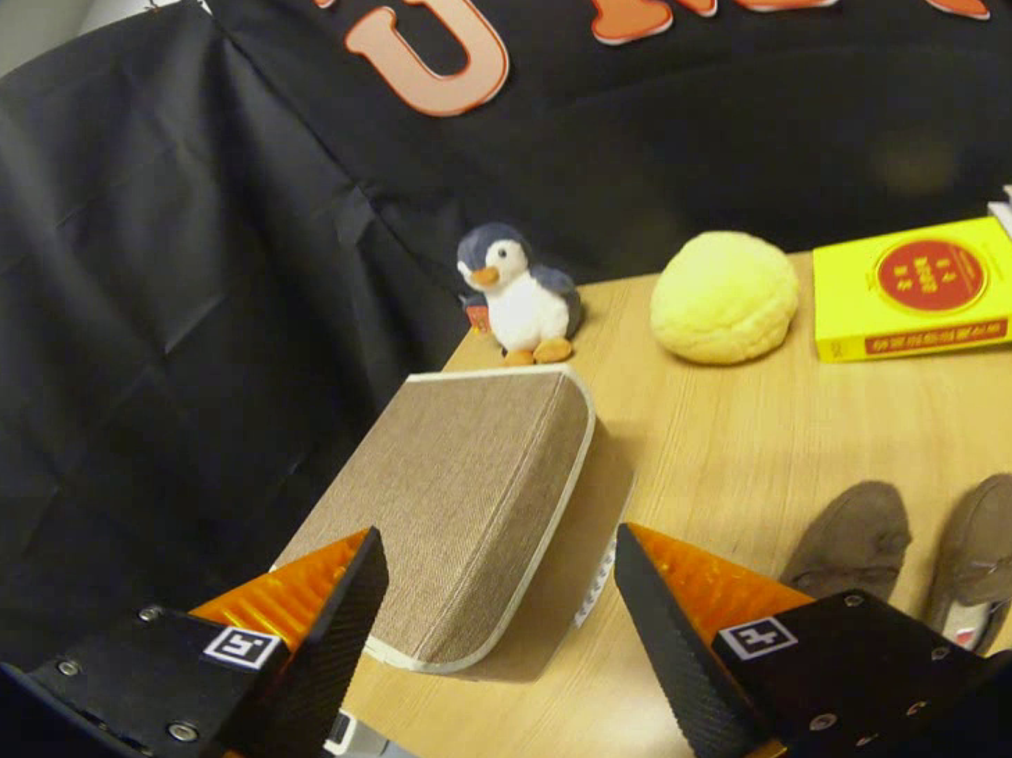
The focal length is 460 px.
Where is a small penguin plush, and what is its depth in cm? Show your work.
Position in the image: (533, 297)
Edge pixels: (487, 311), (562, 272)
Apparent span = √((562 - 487)² + (311 - 272)²) = 85 px
Real span ≈ 12.1 cm
Depth = focal length × real span / apparent span = 460 × 12.1 / 85 = 65.5 cm
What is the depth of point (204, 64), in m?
0.721
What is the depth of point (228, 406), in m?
0.800
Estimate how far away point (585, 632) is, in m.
0.312
